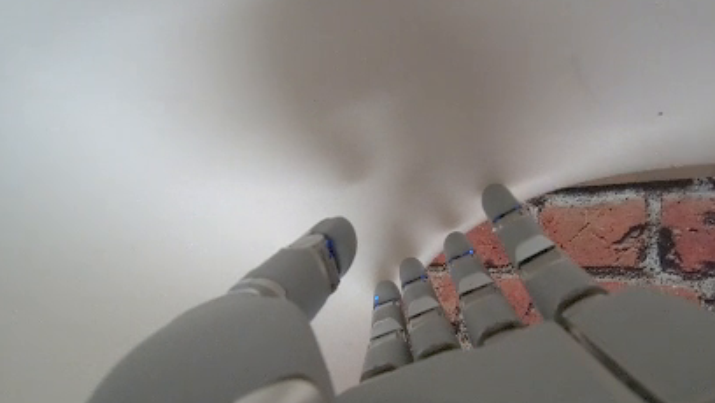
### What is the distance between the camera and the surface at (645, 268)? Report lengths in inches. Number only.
12.4

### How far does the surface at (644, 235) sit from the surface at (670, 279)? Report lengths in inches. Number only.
1.5

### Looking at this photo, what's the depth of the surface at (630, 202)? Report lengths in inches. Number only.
13.2

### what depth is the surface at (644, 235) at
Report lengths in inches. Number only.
12.7

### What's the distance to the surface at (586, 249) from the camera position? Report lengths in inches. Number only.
13.5

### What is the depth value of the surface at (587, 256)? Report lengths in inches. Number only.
13.4

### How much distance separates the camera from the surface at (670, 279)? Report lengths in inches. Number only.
12.0

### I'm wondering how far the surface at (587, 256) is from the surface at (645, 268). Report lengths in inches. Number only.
1.8

